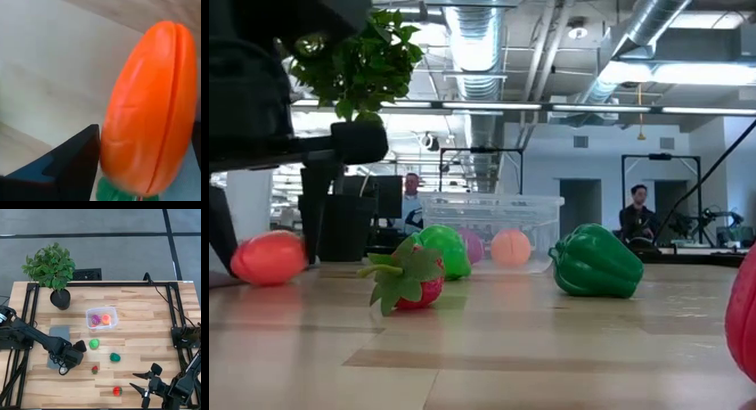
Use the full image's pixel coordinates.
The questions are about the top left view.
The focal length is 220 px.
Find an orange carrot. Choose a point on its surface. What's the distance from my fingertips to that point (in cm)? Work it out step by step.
Where the fingertips would meet: at (145, 133), depth ≈ 11.0 cm
Orange carrot: at (149, 109), depth ≈ 8.0 cm
Ahead = object depth - fingertip depth = 8.0 - 11.0 = -3.0 cm
Right of the fingertips ≈ -0.1 cm
Down from the fingertips ≈ -1.4 cm
Straight-line distance = √(ahead² + right² + down²) = √((-3.0)² + (-0.1)² + (-1.4)²) = 3.3 cm
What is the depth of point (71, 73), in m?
0.119
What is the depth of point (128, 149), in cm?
8.5
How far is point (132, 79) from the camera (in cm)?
8.2
